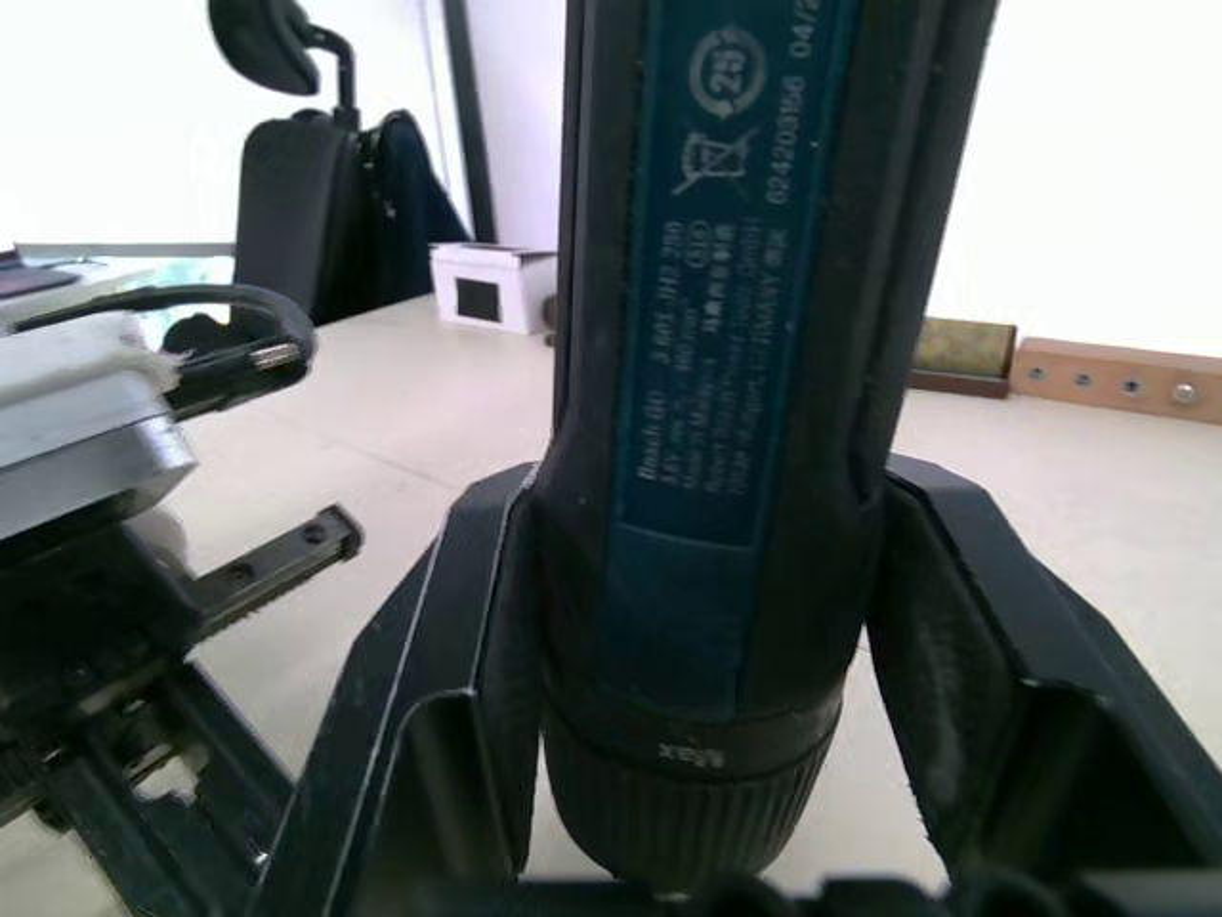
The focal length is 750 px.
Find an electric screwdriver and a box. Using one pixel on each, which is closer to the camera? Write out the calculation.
Electric screwdriver: at (766, 148), depth: about 5.8 cm
Box: at (489, 285), depth: about 73.2 cm
Depths: 5.8 < 73.2
Answer: electric screwdriver
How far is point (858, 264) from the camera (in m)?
0.06
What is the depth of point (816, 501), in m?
0.07
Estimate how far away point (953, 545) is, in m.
0.07
